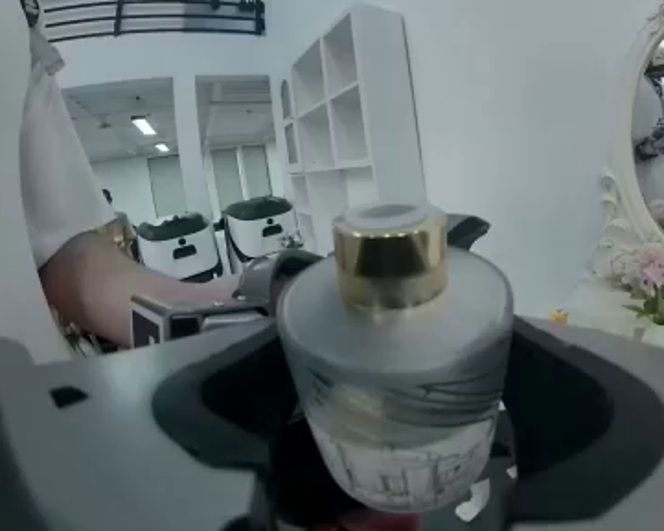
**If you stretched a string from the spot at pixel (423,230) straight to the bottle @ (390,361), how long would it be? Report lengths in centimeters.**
3.1 centimeters.

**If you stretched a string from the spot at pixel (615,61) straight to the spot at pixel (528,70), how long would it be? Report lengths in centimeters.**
24.1 centimeters.

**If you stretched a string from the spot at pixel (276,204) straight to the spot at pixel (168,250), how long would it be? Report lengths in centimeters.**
83.5 centimeters.

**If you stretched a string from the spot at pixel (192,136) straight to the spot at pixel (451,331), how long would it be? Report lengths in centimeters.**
293.1 centimeters.

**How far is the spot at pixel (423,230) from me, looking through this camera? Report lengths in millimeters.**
58 millimeters.

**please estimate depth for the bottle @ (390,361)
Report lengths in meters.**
0.063 meters.

